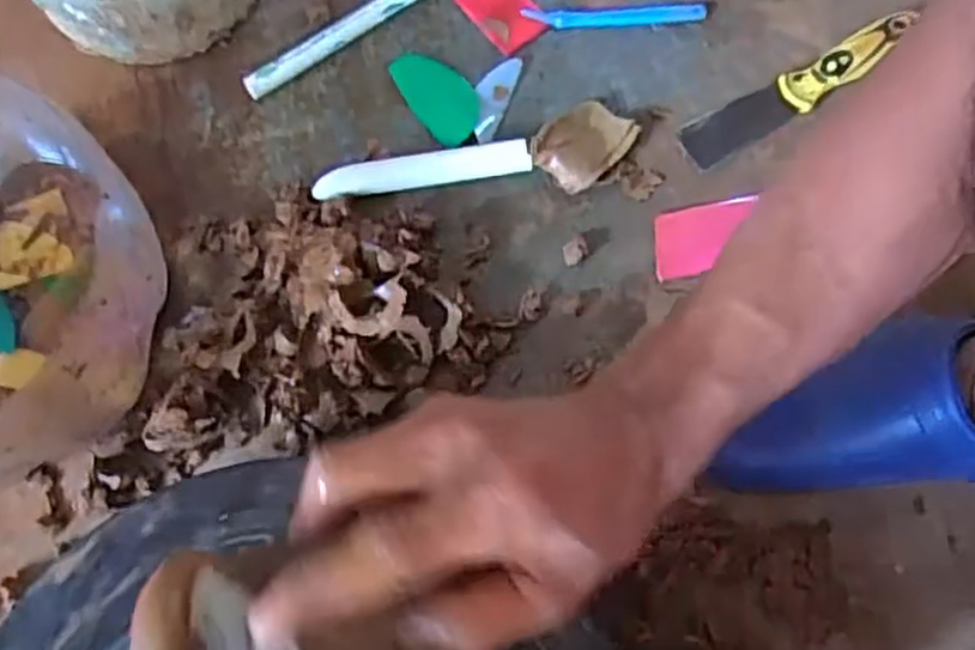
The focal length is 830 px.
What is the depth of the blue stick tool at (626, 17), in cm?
62.5
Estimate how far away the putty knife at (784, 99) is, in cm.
58.7
